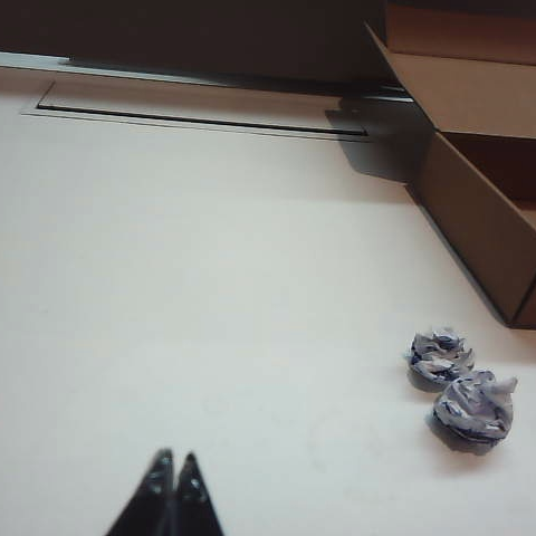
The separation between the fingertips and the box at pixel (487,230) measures 33.5 cm.
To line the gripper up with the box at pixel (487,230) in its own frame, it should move 19.1 cm to the right and 7.1 cm down.
